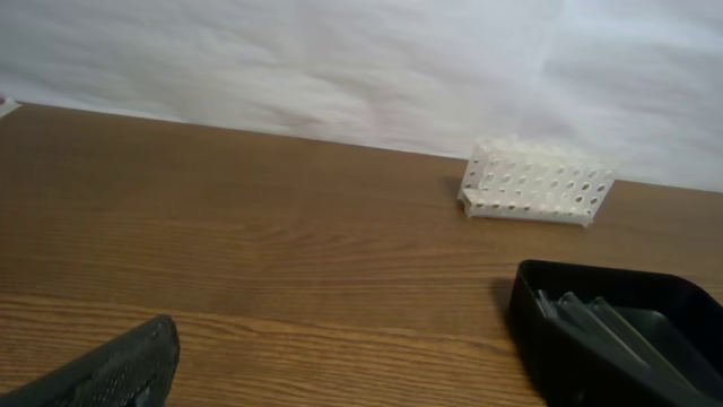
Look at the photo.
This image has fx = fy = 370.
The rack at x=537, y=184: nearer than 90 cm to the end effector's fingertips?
Yes
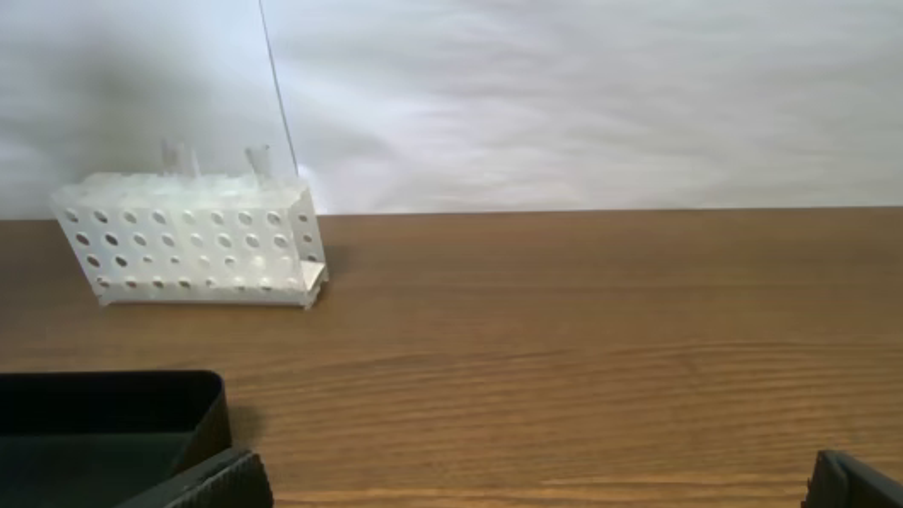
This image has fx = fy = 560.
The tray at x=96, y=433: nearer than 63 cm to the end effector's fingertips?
Yes
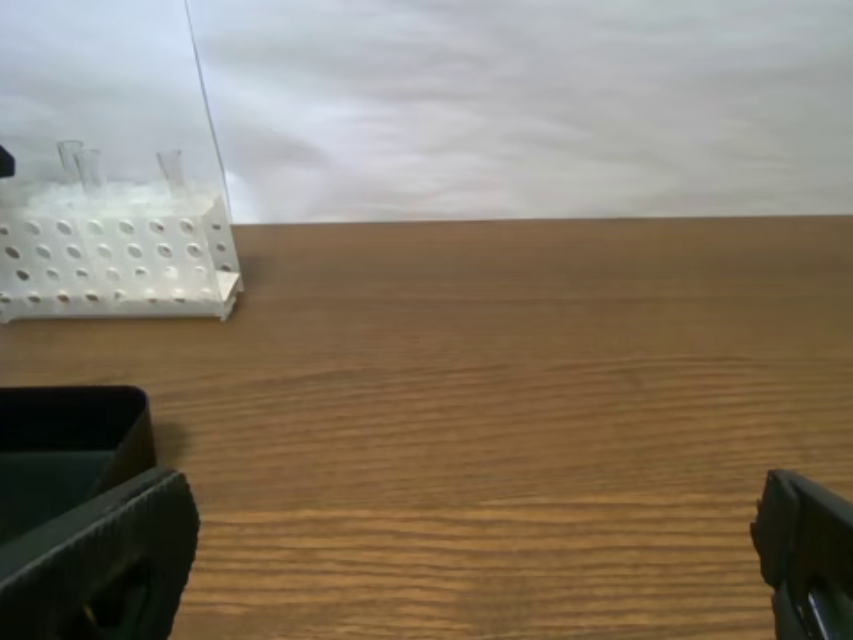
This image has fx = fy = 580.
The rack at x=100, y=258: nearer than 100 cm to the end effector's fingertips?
Yes
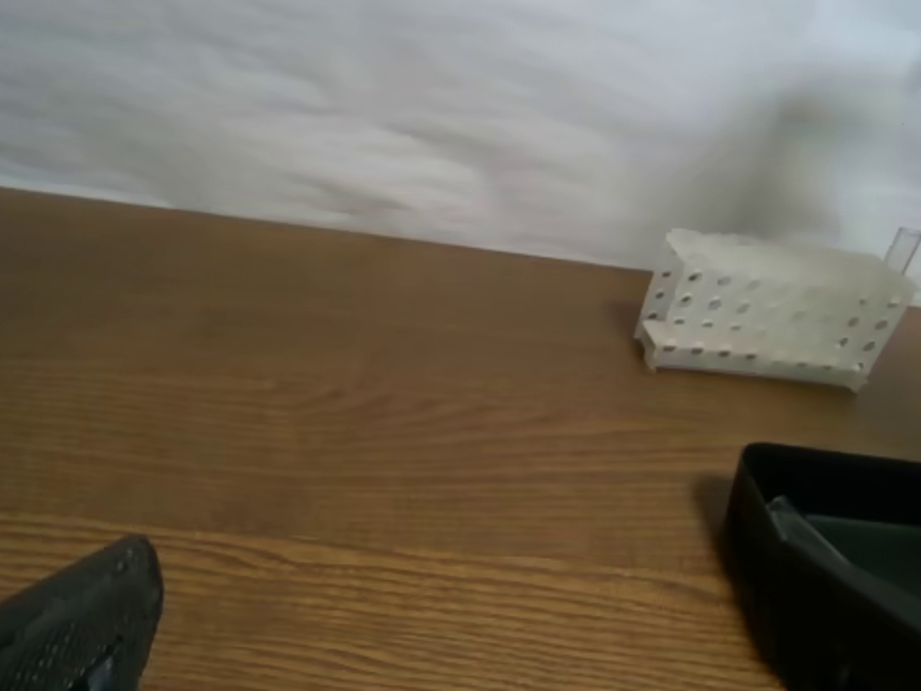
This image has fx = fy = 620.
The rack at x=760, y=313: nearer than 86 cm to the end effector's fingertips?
Yes
